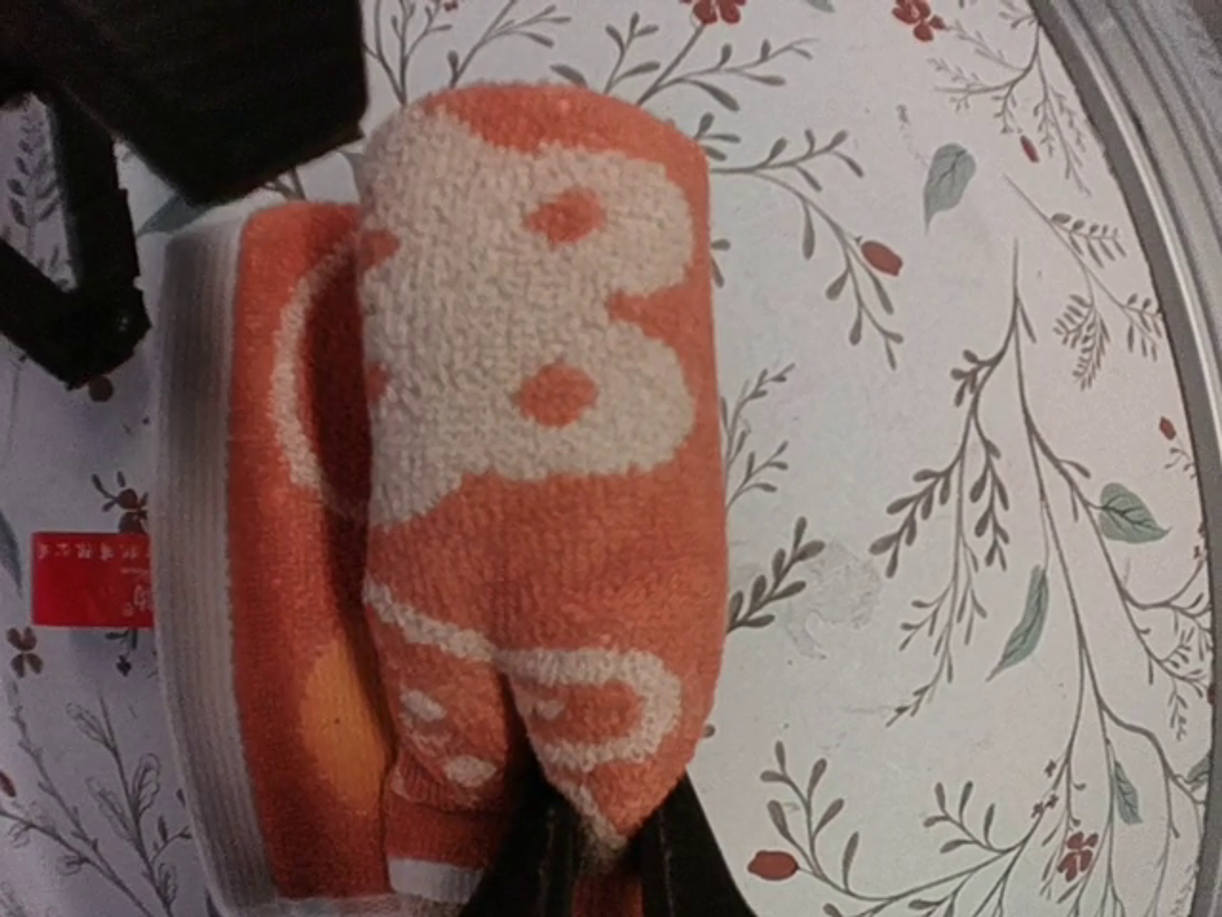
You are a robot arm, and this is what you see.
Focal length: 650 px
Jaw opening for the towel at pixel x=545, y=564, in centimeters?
Probably around 4.2 cm.

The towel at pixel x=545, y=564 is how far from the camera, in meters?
Looks like 0.070 m.

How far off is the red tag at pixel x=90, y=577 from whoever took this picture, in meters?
Around 0.079 m.

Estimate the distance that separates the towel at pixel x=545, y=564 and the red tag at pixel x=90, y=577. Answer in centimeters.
I get 7.6 cm.

